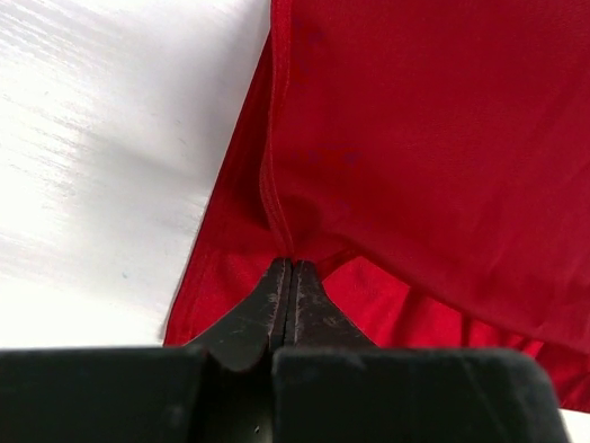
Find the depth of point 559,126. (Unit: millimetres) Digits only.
208

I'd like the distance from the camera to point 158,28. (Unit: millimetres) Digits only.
147

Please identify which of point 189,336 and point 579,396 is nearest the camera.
point 189,336

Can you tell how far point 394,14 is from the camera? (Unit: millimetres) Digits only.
165

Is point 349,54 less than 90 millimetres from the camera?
No.

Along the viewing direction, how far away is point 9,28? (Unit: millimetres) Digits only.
137

